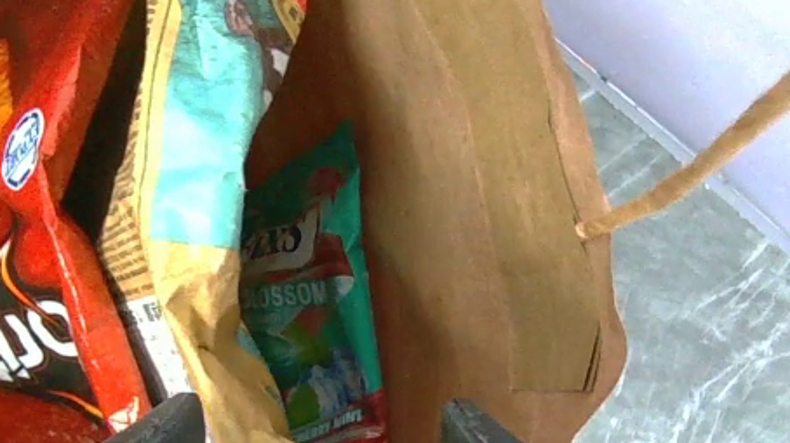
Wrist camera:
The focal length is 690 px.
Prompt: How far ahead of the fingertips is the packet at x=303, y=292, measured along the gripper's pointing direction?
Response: 12 cm

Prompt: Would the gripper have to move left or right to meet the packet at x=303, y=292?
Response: Left

